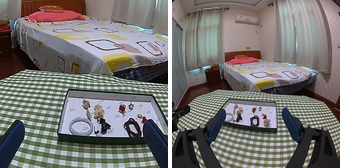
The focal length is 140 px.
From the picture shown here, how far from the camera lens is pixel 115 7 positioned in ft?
6.854

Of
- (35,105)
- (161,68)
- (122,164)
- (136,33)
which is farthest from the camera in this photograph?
(136,33)

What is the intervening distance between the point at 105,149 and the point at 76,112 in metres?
0.163

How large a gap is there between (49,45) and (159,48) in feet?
3.317

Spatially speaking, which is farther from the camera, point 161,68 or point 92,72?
point 161,68

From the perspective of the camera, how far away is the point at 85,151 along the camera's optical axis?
13.23 inches

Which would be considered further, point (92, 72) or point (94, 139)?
point (92, 72)

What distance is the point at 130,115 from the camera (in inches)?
17.98

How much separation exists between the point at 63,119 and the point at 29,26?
154.1 centimetres

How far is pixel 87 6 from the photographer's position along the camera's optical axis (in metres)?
2.698

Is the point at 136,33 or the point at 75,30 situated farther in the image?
the point at 136,33

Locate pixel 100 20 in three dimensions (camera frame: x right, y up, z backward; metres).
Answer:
(0.298, 1.170, -2.431)

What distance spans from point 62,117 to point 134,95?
0.904ft

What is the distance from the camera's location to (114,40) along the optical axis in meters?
1.077

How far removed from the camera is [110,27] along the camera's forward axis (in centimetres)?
169.4

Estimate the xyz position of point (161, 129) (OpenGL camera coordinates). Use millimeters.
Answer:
(251, -147, -401)

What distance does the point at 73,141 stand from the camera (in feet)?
1.161

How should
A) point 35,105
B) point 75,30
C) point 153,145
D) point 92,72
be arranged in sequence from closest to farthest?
point 153,145 → point 35,105 → point 92,72 → point 75,30

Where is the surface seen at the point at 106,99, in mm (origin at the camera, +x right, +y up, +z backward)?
(83, -56, -524)

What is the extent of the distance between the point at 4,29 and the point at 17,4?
49.9 cm

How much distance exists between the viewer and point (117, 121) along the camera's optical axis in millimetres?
433

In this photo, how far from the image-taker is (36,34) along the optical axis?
53.57 inches

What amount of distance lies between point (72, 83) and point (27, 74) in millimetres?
266
